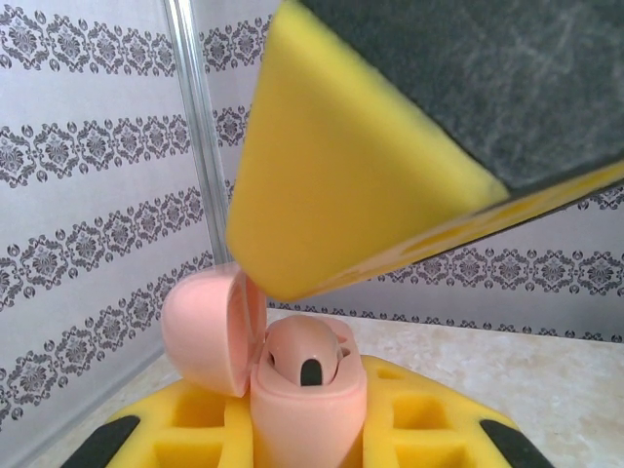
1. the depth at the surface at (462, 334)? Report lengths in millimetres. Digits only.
577
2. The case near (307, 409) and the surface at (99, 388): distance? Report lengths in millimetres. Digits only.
618
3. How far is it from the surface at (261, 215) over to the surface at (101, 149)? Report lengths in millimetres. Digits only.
597
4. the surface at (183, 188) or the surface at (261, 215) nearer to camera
surface at (261, 215)
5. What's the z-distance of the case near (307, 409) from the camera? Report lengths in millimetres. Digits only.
57
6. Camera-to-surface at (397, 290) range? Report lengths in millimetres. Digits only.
695
